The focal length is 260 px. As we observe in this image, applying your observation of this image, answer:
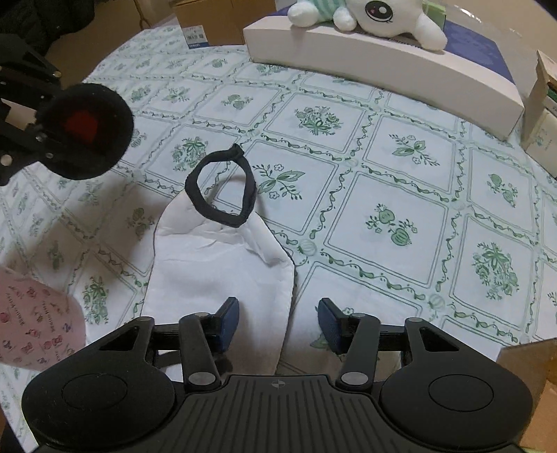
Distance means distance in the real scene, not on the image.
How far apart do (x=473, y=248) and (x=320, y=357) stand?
14.2cm

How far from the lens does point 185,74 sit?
0.32 meters

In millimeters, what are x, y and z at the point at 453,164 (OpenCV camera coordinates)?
(162, -70, 193)

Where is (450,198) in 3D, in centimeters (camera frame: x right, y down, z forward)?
(14.4, -3.5, 18.0)

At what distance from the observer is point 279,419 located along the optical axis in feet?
0.15

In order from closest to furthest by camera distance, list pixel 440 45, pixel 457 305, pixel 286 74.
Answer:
pixel 457 305, pixel 440 45, pixel 286 74

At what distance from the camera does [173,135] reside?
259 mm

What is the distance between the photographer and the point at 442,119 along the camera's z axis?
0.21 metres

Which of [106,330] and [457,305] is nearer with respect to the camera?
[457,305]

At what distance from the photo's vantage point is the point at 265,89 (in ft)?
0.89

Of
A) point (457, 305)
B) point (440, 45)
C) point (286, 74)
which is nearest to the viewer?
point (457, 305)

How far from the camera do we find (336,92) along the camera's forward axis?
0.822 feet

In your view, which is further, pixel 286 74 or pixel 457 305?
pixel 286 74

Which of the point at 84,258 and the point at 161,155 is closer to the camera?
the point at 84,258

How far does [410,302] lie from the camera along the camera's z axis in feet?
0.51

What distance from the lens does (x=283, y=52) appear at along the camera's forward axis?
10.64 inches

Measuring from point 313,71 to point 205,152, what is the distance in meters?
0.17

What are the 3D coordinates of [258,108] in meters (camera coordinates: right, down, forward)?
(-0.020, -0.142, 0.255)

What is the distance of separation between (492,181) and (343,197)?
0.500 ft

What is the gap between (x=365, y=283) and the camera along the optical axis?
0.17m

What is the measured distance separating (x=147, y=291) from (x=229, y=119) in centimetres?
18.9

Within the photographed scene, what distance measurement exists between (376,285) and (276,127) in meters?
0.17

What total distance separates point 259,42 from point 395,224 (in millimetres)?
286
